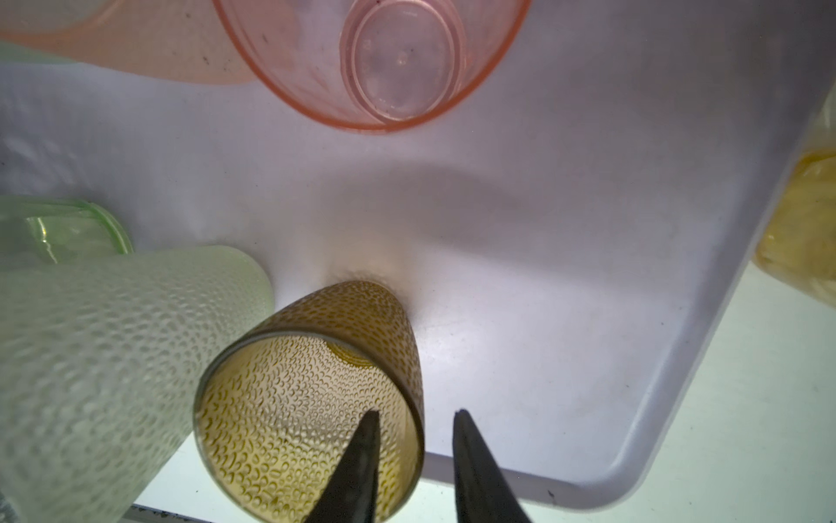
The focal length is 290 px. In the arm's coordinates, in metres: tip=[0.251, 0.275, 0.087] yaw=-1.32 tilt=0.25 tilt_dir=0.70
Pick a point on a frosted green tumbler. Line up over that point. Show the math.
Frosted green tumbler: at (114, 327)
Where the gripper would land: (413, 424)
Offset right in the image ≈ -0.082 m
Offset up in the image ≈ 0.033 m
Image right, in the arm's axes = (cos(yaw), sin(yaw)) = (cos(-1.32), sin(-1.32)) = (0.248, -0.969)
Image up, in the arm's axes = (-sin(yaw), cos(yaw)) = (0.969, 0.248)
Move = offset right * image right + offset up * image up = -0.082 * (0.248, -0.969) + 0.033 * (0.969, 0.248) = (0.012, 0.088) m
Target = tip + move = (0.251, 0.275) + (0.012, 0.088) = (0.263, 0.363) m
Distance to move = sqrt(0.012^2 + 0.088^2) = 0.089 m
Lined up to begin with (within 0.02 m)? 0.089 >= 0.02, so no
